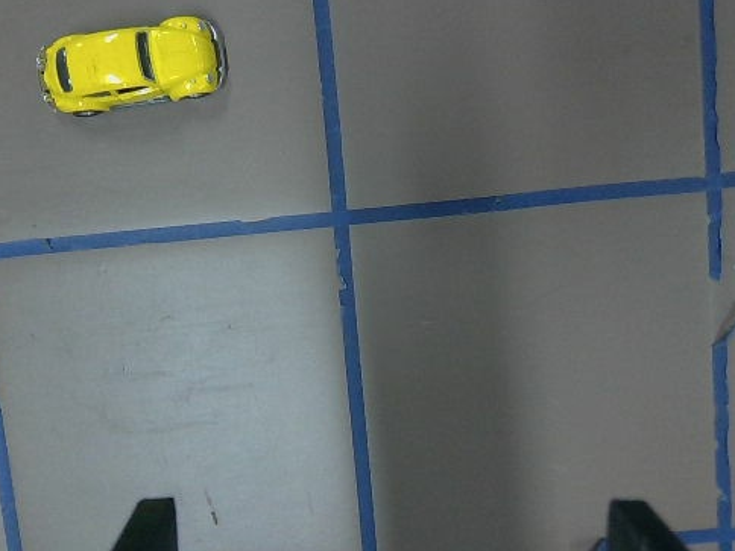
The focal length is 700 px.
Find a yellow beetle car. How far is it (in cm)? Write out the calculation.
Pixel: (100, 72)
Endpoints: (40, 82), (223, 51)
Span in the image = sqrt((223 - 40)^2 + (82 - 51)^2) = 186 px
True span: about 11.3 cm
Distance from the camera = focal length * true span / span in the image = 700 * 11.3 / 186 = 42.5 cm
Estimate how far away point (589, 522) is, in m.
0.478
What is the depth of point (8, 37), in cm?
44.9
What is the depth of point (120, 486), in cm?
47.8
